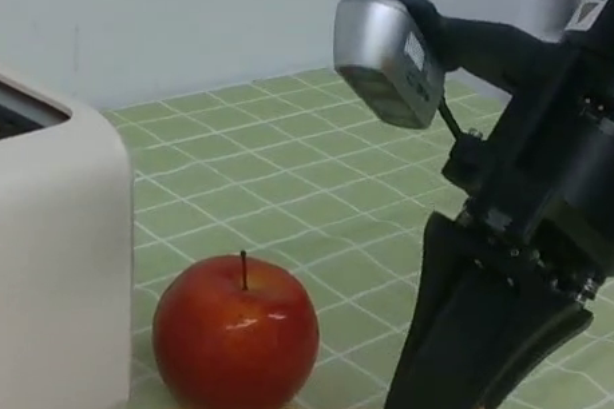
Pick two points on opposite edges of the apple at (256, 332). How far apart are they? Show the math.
Physical span ≈ 8.0 cm
Edges: (151, 332), (319, 332)
Span in pixels = 319 - 151 = 168 px
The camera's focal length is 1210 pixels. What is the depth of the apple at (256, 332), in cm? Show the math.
Depth = focal length × physical span / span in pixels = 1210 × 8.0 / 168 = 57.6 cm
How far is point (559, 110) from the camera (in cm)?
38.8
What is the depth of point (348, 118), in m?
1.020
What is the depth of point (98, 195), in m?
0.473
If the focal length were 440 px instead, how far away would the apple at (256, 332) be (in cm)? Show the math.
Depth = focal length × physical span / span in pixels = 440 × 8.0 / 168 = 21.0 cm
